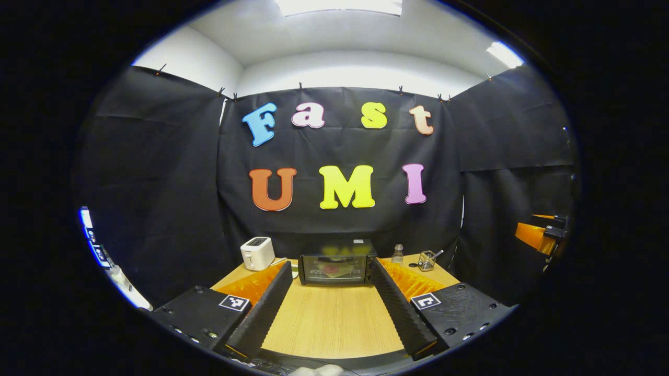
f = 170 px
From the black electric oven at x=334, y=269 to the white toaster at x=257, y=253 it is 37.8 cm.
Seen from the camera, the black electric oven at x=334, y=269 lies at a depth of 61.4 cm.
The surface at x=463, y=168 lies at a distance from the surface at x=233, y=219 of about 165.2 cm.
